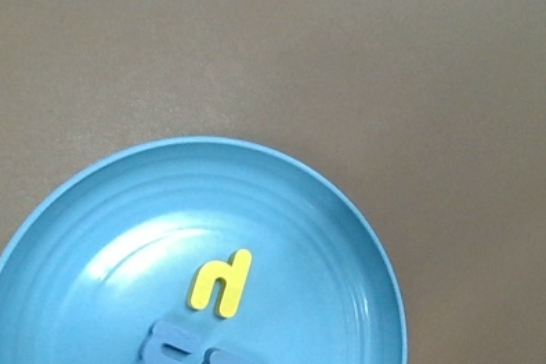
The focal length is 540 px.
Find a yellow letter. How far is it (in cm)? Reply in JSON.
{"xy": [221, 283], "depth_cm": 25.6}
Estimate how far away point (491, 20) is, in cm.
32.1
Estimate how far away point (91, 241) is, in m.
0.237
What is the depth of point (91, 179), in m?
0.222
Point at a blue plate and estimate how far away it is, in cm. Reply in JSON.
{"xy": [32, 330], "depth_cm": 22.7}
